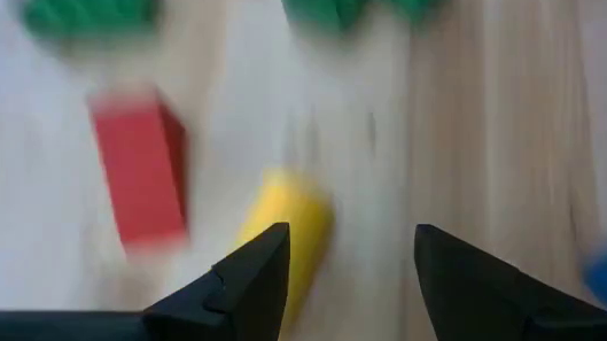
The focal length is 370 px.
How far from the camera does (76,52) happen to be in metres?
0.202

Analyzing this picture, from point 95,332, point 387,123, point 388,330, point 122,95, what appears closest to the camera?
point 95,332

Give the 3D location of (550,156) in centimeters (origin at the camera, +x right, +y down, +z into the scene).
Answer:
(10.5, -0.6, 15.3)

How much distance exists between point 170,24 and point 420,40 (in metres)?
0.129

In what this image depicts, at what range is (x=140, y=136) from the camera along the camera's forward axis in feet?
0.520

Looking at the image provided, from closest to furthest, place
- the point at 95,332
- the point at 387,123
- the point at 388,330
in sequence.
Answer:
the point at 95,332 → the point at 388,330 → the point at 387,123

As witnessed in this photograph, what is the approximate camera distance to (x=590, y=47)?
16.5 cm

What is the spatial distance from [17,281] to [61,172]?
2.01 inches

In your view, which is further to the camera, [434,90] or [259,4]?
[259,4]

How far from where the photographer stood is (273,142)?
17.2cm

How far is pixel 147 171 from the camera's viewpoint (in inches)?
6.28

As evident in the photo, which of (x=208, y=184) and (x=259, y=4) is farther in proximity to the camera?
(x=259, y=4)

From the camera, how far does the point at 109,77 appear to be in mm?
194

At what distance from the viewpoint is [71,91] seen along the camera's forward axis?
19.5cm

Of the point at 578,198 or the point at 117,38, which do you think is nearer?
the point at 578,198

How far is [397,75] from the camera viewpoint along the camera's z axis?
0.174 metres

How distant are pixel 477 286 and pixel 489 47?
141 mm

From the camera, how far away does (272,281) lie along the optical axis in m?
0.081

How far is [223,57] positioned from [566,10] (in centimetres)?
16.8

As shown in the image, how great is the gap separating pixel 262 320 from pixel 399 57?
143 millimetres

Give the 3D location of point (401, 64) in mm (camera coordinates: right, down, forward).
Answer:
(47, -50, 175)

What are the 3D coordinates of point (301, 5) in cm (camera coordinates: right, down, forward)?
(-0.1, -7.7, 17.5)

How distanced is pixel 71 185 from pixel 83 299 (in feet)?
0.174
